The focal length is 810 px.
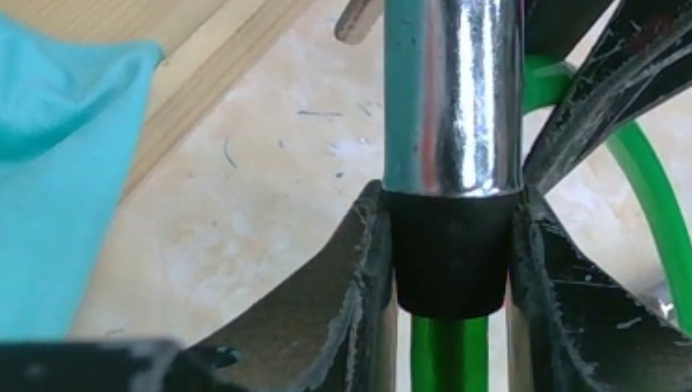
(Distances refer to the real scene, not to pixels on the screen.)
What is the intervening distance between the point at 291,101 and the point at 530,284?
1.171 ft

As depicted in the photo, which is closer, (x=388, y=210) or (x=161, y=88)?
(x=388, y=210)

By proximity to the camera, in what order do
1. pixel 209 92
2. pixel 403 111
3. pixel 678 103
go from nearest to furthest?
pixel 403 111 < pixel 209 92 < pixel 678 103

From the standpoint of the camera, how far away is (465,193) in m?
0.117

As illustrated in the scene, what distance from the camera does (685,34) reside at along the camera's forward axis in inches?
5.92

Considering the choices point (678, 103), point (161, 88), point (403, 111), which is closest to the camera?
point (403, 111)

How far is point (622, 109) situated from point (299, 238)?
10.42 inches

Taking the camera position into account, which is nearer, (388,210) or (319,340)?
(319,340)

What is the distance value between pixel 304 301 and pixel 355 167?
0.348 meters

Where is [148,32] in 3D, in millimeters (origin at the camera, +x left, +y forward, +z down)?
(107, 450, -90)

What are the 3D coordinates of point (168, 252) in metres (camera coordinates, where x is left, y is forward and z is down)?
(0.083, 0.404, 0.026)

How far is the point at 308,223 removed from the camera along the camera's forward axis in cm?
42.2

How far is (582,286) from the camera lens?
0.315 ft

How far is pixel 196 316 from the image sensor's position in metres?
0.393

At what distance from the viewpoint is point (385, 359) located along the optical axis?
113mm

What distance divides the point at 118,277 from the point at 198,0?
16.5cm

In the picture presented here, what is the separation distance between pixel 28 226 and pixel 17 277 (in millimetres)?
20

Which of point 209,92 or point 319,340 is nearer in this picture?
point 319,340

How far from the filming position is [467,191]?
11.7cm

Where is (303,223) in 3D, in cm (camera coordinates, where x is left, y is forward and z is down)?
(2.1, 42.1, 1.3)

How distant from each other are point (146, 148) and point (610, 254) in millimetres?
251

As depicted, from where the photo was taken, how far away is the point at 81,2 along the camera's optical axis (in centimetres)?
45.2

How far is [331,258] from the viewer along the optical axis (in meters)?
0.109
